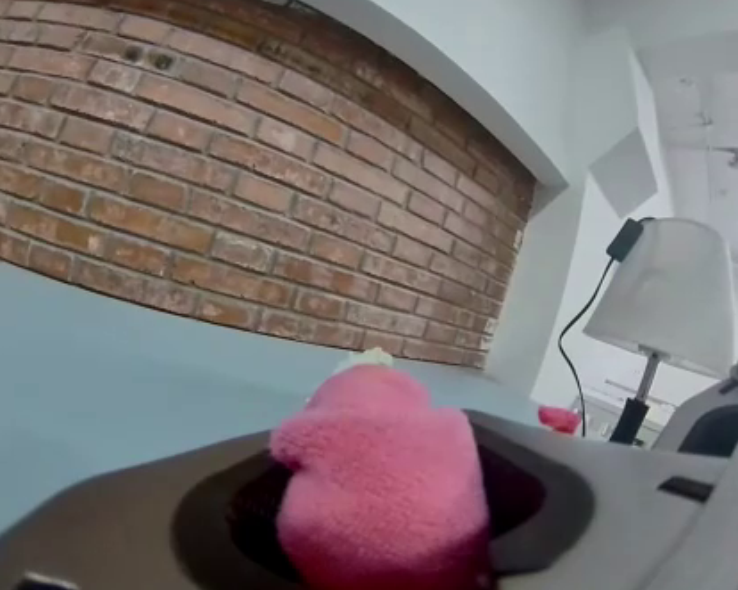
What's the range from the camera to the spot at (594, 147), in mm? 621
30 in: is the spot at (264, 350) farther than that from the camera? No.
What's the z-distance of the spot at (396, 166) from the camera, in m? 0.567
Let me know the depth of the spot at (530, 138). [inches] 22.6
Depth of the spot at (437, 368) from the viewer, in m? 0.679
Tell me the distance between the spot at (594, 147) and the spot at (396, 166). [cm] 66.0
